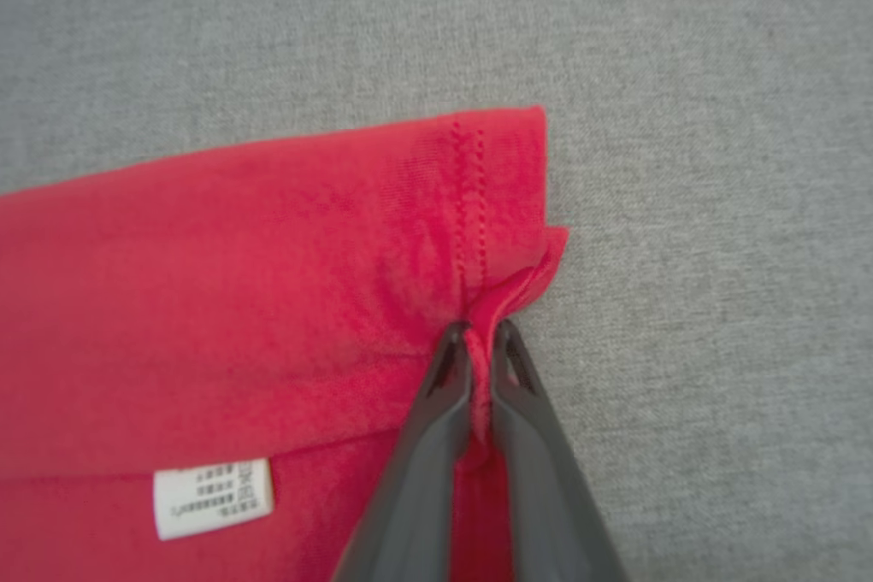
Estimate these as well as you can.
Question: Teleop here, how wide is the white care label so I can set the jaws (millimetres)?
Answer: Around 13mm.

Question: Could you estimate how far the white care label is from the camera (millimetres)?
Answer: Around 89mm.

